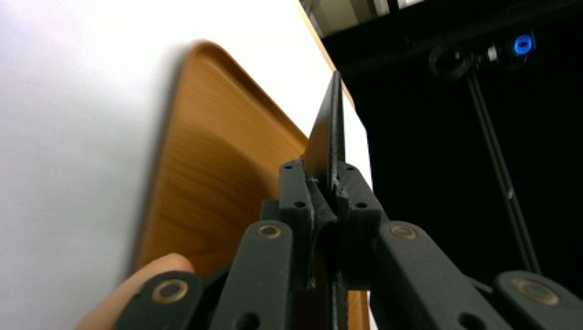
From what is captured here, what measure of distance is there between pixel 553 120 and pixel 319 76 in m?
1.205

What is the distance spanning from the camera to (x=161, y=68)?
0.610ft

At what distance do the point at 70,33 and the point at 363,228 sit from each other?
0.157 m

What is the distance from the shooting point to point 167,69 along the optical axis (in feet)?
0.625

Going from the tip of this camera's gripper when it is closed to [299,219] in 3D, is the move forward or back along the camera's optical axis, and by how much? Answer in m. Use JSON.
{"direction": "back", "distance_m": 0.033}

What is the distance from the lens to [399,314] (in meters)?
0.061

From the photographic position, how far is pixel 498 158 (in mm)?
1162

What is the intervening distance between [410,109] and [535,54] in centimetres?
58.3

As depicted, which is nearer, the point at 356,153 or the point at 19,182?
the point at 19,182

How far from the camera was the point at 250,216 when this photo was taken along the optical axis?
240 mm

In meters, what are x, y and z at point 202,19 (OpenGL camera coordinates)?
(-0.071, 0.116, -0.236)

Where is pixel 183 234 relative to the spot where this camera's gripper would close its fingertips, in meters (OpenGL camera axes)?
(-0.073, -0.033, -0.061)

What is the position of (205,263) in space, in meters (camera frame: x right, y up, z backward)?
(-0.054, -0.061, -0.186)

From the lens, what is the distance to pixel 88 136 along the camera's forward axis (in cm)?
13.7

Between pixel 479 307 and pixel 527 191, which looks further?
pixel 527 191

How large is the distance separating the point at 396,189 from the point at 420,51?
60.5 centimetres

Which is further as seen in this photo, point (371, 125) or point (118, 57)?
point (371, 125)

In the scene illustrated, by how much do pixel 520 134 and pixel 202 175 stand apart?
4.604 ft

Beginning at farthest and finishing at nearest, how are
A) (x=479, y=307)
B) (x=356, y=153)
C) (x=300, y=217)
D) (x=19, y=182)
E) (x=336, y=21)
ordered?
(x=336, y=21) → (x=356, y=153) → (x=19, y=182) → (x=300, y=217) → (x=479, y=307)

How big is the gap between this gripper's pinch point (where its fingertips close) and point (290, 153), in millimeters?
219

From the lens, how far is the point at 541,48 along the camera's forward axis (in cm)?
128.7

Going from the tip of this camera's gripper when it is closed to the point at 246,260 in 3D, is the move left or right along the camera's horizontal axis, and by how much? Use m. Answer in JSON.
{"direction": "left", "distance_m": 0.019}

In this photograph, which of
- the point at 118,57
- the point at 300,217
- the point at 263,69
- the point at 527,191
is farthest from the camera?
the point at 527,191

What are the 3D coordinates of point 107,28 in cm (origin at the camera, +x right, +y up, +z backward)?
(-9.8, 7.3, -15.7)

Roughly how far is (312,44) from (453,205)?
955 millimetres

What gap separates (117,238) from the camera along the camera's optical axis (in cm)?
14.0

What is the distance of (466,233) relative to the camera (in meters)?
1.115
